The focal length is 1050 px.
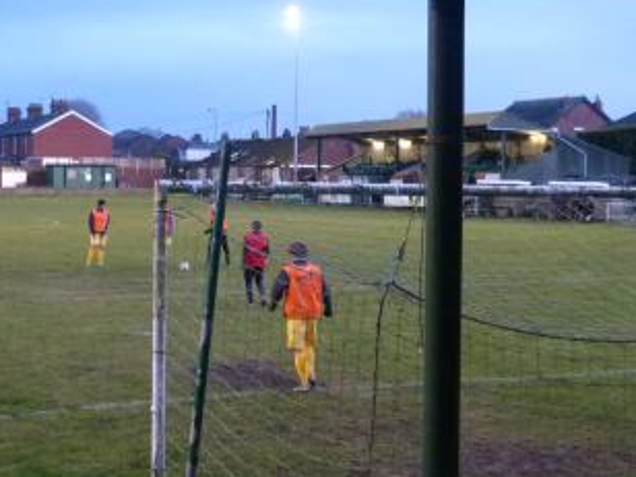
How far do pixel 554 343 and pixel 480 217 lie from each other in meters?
6.33

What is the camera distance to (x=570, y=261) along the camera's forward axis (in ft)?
88.5

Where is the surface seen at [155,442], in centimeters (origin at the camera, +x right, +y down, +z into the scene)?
(-96, 121, 624)

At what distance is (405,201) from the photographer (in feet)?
24.7

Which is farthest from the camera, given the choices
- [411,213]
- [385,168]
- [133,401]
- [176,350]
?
[385,168]

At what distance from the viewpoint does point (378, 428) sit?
10629 millimetres

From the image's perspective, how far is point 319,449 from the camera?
9.70 metres

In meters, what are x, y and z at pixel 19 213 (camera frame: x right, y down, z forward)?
(-14.72, -1.23, 51.45)

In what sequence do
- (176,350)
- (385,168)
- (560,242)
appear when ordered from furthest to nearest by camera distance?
(385,168) → (560,242) → (176,350)

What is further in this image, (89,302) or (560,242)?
(560,242)

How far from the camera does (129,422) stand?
1055 cm

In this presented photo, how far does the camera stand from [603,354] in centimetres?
1506

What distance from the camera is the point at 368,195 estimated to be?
591cm

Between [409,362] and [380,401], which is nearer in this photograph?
[380,401]

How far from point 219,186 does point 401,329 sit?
11.5 metres

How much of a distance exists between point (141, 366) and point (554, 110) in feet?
219

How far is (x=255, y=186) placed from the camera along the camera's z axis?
6324 mm

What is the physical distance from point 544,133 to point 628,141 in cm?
891

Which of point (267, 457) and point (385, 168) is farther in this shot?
point (385, 168)

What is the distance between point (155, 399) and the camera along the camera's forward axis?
6.30 meters

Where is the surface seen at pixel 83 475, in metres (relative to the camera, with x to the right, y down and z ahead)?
(-1.94, 1.96, 8.68)

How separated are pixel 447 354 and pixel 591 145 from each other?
177 feet

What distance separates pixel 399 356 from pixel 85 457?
639cm
